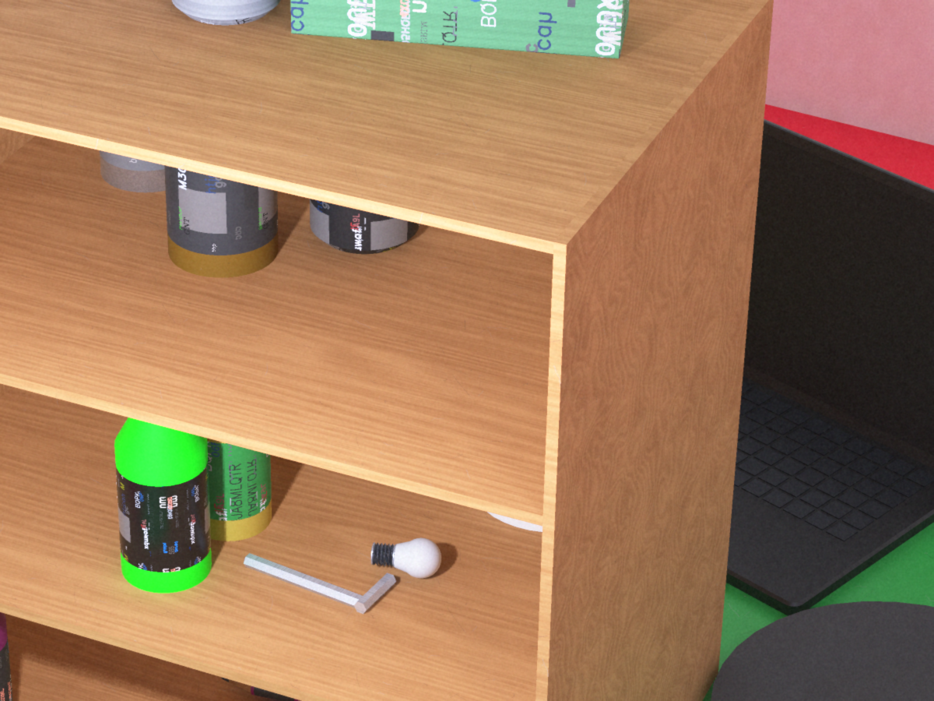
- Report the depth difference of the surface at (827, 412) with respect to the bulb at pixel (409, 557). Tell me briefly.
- by 0.46m
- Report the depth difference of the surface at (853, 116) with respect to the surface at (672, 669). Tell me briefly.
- by 2.62m
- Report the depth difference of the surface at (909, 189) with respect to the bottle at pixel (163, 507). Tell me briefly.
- by 0.44m
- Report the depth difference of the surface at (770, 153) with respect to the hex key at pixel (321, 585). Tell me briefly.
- by 0.48m
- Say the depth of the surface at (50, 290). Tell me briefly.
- 1.64m or so.
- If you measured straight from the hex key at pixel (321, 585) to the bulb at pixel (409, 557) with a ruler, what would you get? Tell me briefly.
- Looks like 0.05m.
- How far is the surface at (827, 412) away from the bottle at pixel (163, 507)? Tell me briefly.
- 0.66m
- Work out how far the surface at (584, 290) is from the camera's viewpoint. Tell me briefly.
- I'd estimate 1.41m.
